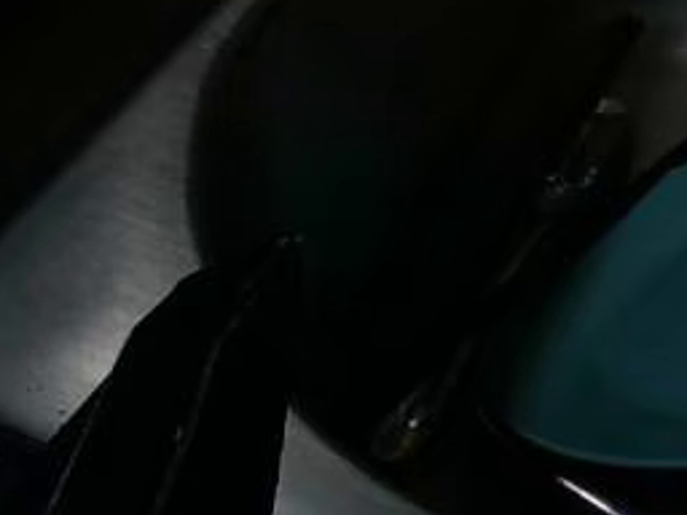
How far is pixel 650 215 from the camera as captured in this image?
0.42m

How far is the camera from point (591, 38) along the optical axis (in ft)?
1.50

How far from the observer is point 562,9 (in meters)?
0.43

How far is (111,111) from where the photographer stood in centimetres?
20.2

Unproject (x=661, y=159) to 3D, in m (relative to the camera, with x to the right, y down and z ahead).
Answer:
(0.133, -0.041, 0.444)

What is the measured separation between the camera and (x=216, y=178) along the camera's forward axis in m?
0.21

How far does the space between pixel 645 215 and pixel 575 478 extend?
11.4 cm

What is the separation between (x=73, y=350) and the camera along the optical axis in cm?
17.3

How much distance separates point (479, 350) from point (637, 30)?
17.7 centimetres

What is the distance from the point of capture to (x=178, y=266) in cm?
18.4

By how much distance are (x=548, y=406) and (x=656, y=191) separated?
126 mm

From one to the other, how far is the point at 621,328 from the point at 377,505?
0.810 feet

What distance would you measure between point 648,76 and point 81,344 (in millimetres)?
356

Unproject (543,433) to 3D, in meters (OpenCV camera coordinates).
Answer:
(0.059, 0.051, 0.324)

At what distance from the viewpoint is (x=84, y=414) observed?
8.3 cm

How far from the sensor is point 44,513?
7.5 cm

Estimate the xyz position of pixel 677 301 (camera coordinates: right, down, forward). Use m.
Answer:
(0.119, 0.016, 0.384)
